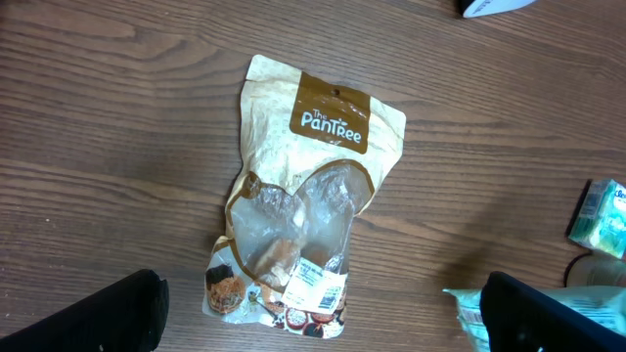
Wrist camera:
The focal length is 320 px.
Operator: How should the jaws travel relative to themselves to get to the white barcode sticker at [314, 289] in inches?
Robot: 0.0 to the right, then 5.1 down, then 5.0 forward
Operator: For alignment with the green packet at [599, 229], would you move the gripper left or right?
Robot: right
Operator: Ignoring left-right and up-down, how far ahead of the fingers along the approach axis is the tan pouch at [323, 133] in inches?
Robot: 7.1
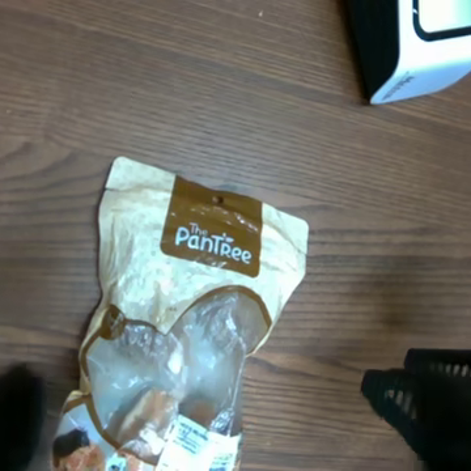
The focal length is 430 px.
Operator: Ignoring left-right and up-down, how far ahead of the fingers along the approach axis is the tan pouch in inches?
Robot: 6.8
